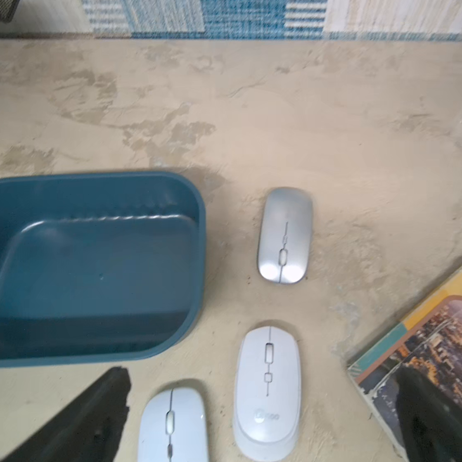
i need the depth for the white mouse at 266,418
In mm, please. 229 mm
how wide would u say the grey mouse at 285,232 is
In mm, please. 55 mm
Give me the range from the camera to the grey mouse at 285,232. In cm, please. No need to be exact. 30 cm
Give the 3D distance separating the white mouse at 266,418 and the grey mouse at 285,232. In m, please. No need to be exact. 0.16 m
